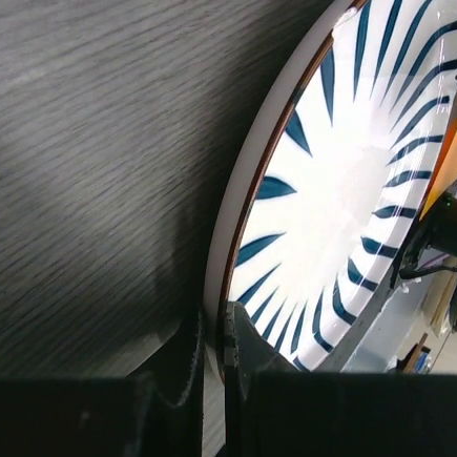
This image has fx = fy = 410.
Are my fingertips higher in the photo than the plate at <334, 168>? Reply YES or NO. NO
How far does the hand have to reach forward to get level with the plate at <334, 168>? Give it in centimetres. 6.0 centimeters
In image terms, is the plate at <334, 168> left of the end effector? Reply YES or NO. NO
